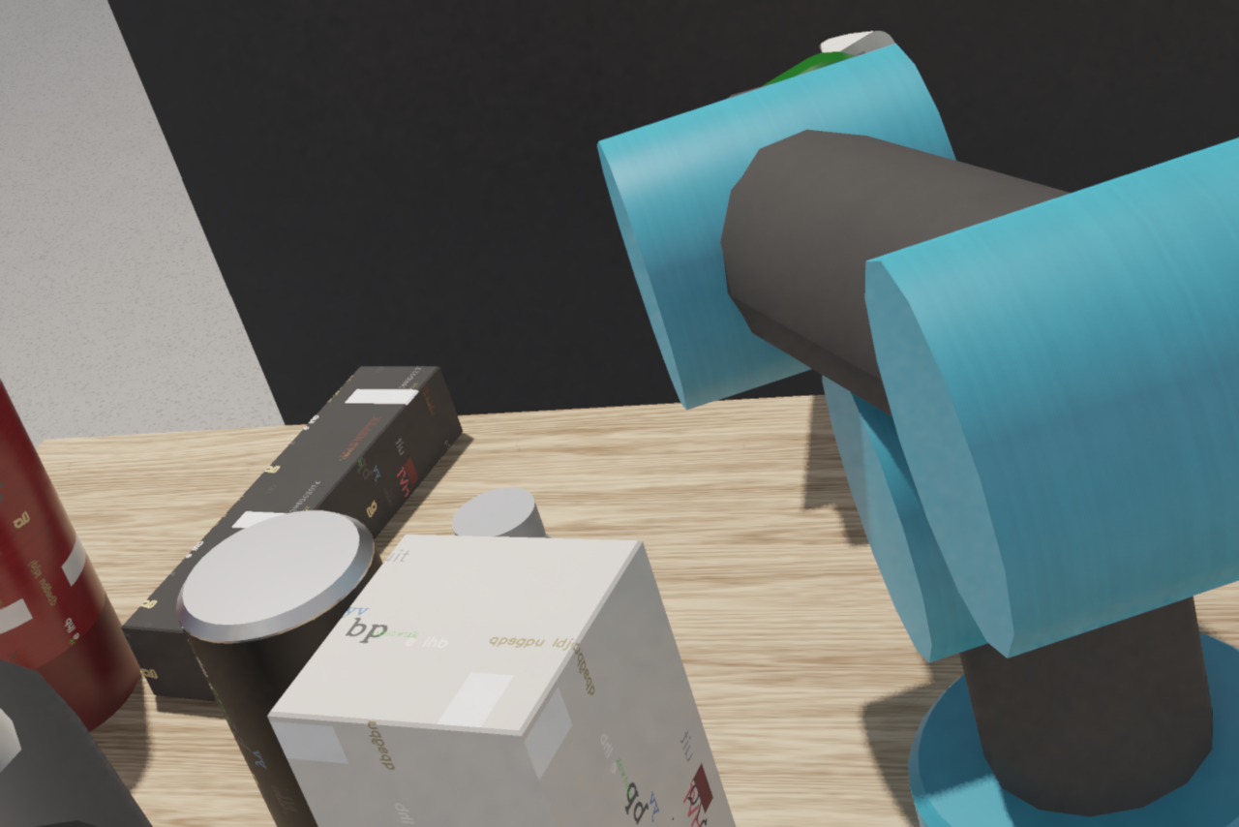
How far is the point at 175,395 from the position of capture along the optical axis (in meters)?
2.826

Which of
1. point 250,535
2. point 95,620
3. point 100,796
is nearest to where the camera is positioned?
point 100,796

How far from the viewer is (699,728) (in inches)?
20.58

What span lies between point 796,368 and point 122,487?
0.494m

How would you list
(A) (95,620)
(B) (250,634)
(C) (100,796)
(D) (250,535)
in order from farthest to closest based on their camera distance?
(A) (95,620)
(D) (250,535)
(B) (250,634)
(C) (100,796)

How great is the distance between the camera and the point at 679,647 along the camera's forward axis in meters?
0.827

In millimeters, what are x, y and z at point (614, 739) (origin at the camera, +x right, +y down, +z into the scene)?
(-1, 75, 483)

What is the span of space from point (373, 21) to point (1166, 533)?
32.33 inches

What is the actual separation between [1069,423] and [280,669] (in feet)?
1.228

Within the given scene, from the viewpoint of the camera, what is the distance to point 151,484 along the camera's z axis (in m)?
1.061

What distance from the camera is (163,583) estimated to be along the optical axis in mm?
899

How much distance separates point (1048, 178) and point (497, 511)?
19.11 inches

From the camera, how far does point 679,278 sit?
650 mm

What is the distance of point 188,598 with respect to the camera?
0.743 metres

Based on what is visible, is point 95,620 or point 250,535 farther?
point 95,620

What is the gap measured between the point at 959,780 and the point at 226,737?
0.330 meters

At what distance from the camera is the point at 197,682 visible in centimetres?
87.8

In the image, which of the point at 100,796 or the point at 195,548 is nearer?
the point at 100,796

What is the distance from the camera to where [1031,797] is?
25.50 inches

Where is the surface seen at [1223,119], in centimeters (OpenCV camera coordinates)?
(30.3, -14.7, 105.1)

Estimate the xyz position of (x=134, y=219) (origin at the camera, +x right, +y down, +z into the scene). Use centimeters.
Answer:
(-79.1, -31.6, 342.0)

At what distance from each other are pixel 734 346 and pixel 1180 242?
0.793 ft
